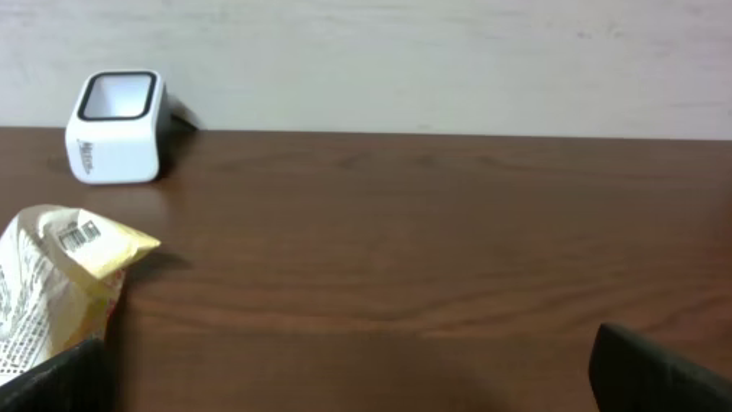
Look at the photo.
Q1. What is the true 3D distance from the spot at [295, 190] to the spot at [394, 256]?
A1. 5.6 in.

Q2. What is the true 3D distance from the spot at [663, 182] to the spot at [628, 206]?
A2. 3.2 in.

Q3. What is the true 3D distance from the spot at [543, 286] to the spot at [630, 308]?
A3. 2.4 in.

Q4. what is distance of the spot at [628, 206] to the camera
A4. 18.8 in.

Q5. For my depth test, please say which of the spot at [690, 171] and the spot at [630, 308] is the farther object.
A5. The spot at [690, 171].

